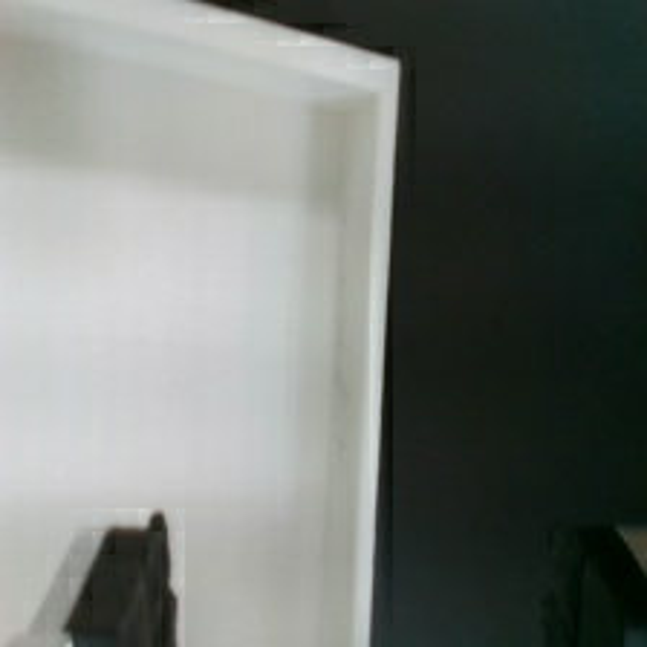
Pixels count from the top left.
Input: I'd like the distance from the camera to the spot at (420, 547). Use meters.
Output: The estimated depth of the spot at (420, 547) from the camera is 0.251 metres.
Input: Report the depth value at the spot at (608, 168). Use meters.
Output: Seen from the camera, the spot at (608, 168) lies at a depth of 0.270 metres.
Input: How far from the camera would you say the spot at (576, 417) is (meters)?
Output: The depth of the spot at (576, 417) is 0.276 metres.
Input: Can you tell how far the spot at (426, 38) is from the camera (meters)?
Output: In camera coordinates, the spot at (426, 38) has a depth of 0.230 metres.
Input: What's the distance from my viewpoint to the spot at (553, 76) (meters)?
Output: The estimated depth of the spot at (553, 76) from the camera is 0.254 metres.
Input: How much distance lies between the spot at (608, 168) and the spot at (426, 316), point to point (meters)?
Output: The distance separating the spot at (608, 168) and the spot at (426, 316) is roughly 0.127 metres.
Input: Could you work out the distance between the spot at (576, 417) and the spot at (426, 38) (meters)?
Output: A straight line from the spot at (576, 417) to the spot at (426, 38) would be 0.157 metres long.
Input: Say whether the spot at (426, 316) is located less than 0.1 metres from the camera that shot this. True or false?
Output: False.
